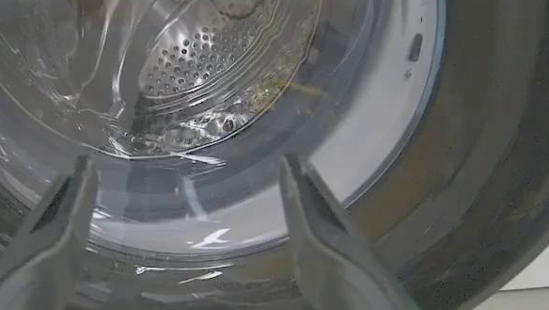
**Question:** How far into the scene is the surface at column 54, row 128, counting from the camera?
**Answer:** 33.8 centimetres

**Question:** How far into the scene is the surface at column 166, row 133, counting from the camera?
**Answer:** 37.7 centimetres

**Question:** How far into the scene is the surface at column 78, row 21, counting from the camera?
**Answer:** 31.2 centimetres

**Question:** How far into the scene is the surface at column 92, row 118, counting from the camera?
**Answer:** 35.0 centimetres

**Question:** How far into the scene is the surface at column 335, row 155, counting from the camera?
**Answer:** 40.7 centimetres

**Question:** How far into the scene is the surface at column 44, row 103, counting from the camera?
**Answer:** 32.8 centimetres

